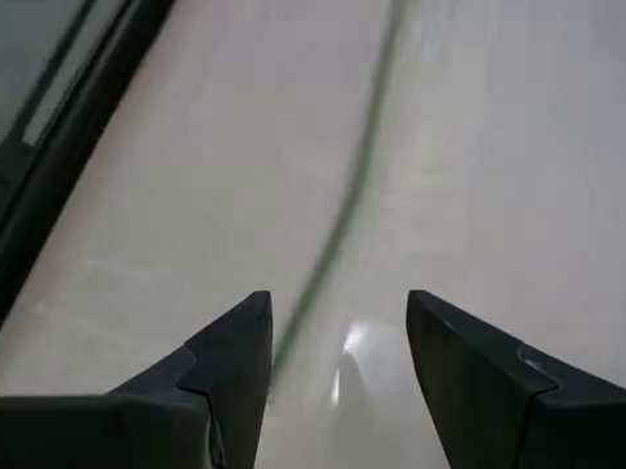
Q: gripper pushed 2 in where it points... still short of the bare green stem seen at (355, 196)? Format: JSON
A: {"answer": true}
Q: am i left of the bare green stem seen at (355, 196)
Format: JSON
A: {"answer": true}
